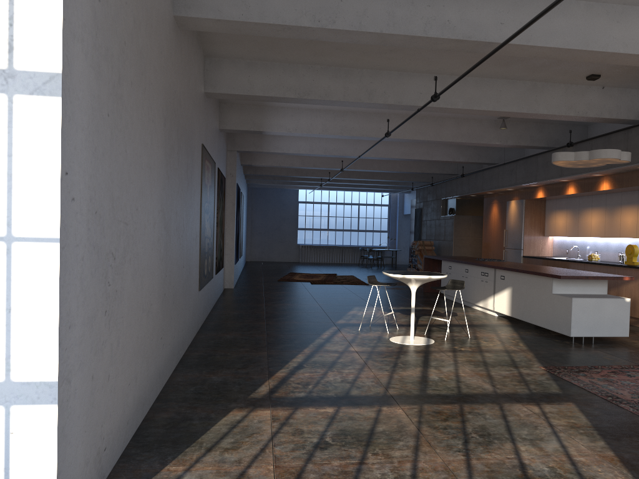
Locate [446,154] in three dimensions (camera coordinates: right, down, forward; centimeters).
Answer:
(273, -257, 1460)

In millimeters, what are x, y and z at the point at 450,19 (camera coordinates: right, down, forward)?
(1078, -2338, 5567)

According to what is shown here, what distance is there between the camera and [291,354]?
663 centimetres

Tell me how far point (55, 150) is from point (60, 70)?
0.34 m

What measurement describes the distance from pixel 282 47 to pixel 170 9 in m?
2.68

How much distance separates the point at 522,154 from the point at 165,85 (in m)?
12.0

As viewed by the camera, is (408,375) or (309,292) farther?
(309,292)

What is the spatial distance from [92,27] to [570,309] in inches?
275

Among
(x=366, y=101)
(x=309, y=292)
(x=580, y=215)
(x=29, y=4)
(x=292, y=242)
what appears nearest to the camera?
(x=29, y=4)

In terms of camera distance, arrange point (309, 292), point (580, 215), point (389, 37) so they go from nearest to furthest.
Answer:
point (389, 37), point (580, 215), point (309, 292)

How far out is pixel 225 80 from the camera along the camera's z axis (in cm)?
806

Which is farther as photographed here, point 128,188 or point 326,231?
point 326,231

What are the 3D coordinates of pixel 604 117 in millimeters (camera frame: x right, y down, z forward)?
(4251, -2177, 8972)

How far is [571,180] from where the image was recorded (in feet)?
38.0

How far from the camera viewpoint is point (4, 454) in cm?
238

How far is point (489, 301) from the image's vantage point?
10.5 metres

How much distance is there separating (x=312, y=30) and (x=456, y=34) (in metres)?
1.45

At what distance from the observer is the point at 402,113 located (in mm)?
11378

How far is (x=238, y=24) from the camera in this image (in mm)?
5363

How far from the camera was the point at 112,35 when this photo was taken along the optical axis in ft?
10.3

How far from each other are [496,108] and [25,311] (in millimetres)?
7776

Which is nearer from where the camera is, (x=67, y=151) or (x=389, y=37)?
(x=67, y=151)

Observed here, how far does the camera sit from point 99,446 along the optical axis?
307 centimetres
